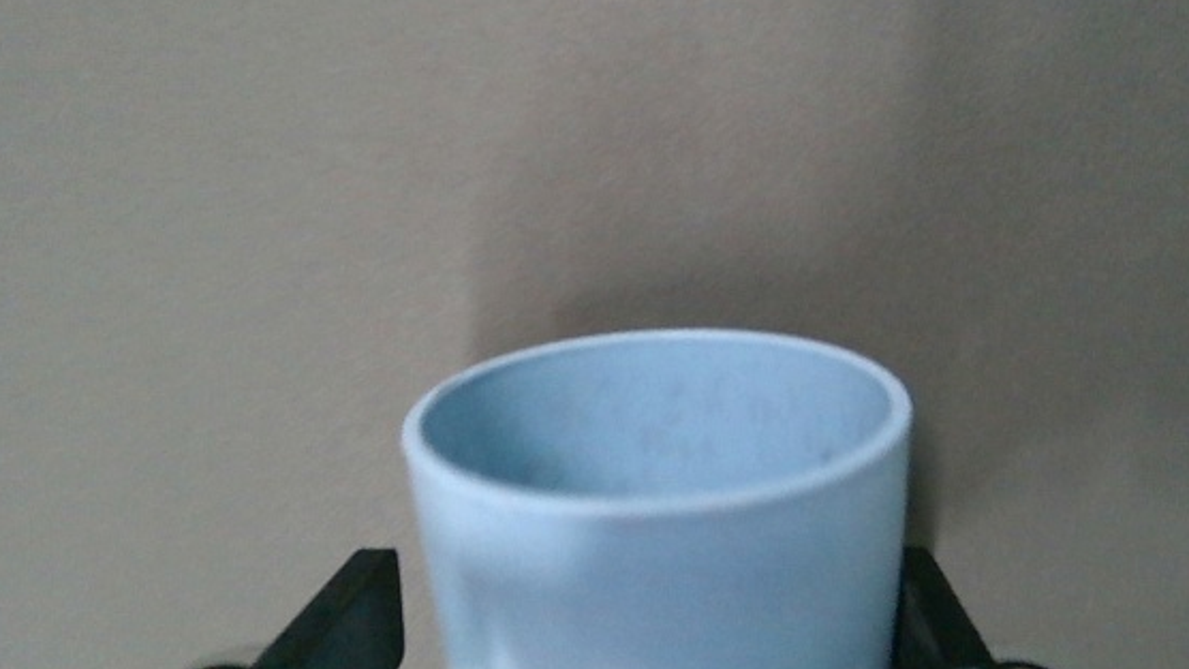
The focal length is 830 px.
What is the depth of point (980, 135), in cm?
16.1
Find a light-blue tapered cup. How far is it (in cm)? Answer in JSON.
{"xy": [661, 516], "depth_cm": 10.7}
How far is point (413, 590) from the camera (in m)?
0.179
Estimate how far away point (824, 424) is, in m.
0.153
